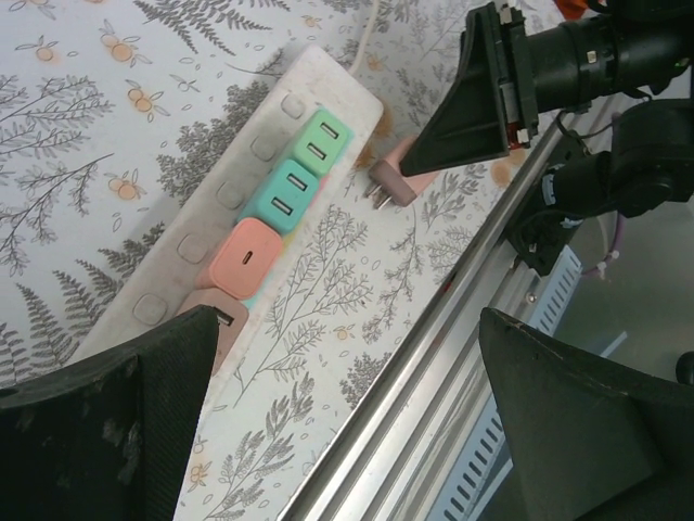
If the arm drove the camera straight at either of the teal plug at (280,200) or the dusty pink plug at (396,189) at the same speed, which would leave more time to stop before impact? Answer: The dusty pink plug
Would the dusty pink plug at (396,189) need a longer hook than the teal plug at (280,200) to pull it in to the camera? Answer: Yes
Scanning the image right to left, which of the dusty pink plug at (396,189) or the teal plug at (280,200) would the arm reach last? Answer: The teal plug
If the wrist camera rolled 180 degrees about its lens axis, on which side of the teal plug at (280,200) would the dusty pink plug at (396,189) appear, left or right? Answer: Left
